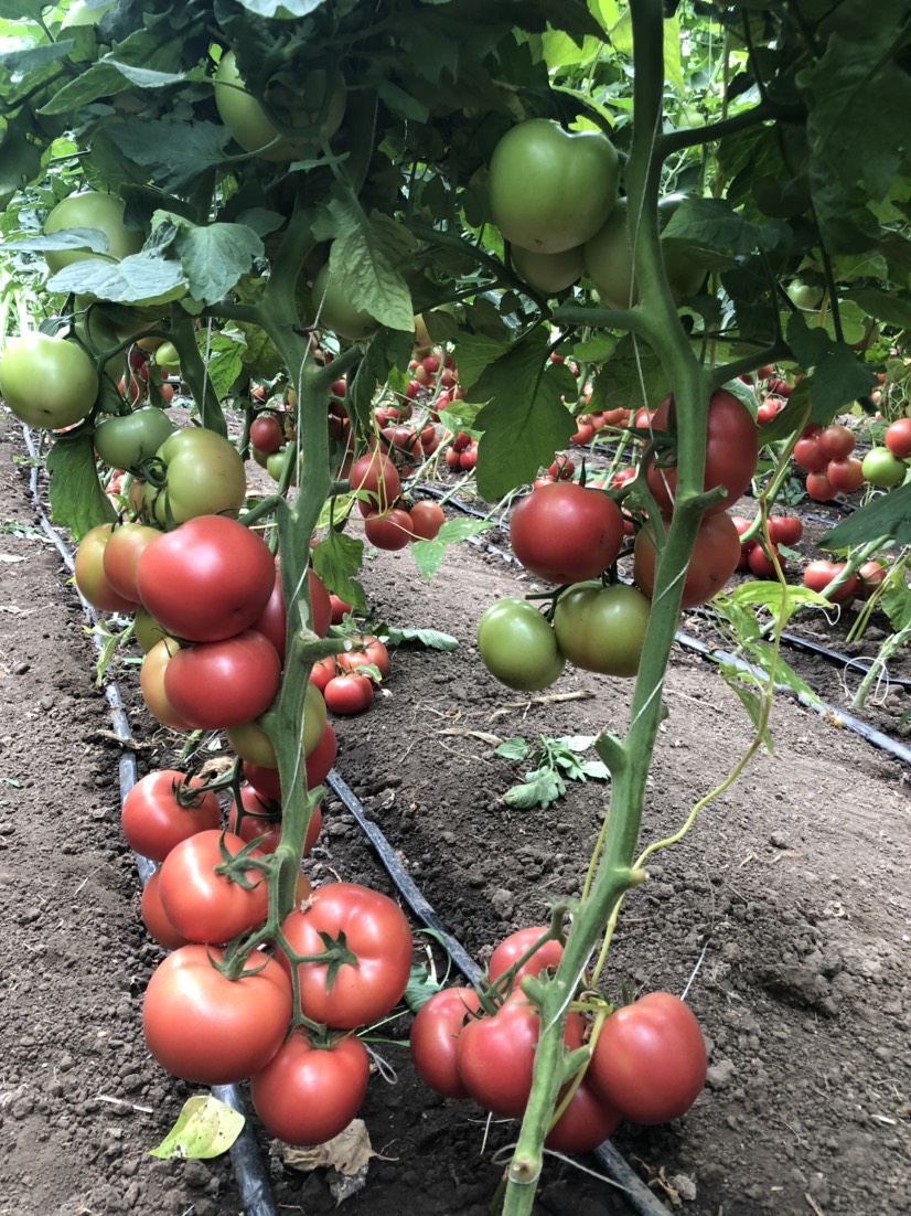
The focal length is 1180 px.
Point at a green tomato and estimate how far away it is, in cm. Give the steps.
Pixel: (552, 185)
Edges: (499, 227), (609, 140)
Size in pixels = sqrt((609 - 499)^2 + (227 - 140)^2) = 140 px
True size: about 7.7 cm
Depth = focal length * true size / size in pixels = 1180 * 7.7 / 140 = 64.9 cm
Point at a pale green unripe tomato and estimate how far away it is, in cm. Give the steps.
Pixel: (283, 104)
Edges: (215, 104), (342, 118)
Size in pixels = sqrt((342 - 215)^2 + (118 - 104)^2) = 128 px
True size: about 7.0 cm
Depth = focal length * true size / size in pixels = 1180 * 7.0 / 128 = 64.5 cm
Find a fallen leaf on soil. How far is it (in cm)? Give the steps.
Pixel: (202, 1130)
Edges: (150, 1155), (238, 1111)
Size in pixels = sqrt((238 - 150)^2 + (1155 - 1111)^2) = 98 px
True size: about 6.6 cm
Depth = focal length * true size / size in pixels = 1180 * 6.6 / 98 = 79.5 cm
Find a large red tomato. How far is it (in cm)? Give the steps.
Pixel: (215, 1015)
Edges: (142, 1017), (290, 1013)
Size in pixels = sqrt((290 - 142)^2 + (1017 - 1013)^2) = 148 px
True size: about 8.6 cm
Depth = focal length * true size / size in pixels = 1180 * 8.6 / 148 = 68.6 cm
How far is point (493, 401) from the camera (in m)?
0.81
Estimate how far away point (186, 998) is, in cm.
68.2
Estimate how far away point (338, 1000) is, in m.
0.72
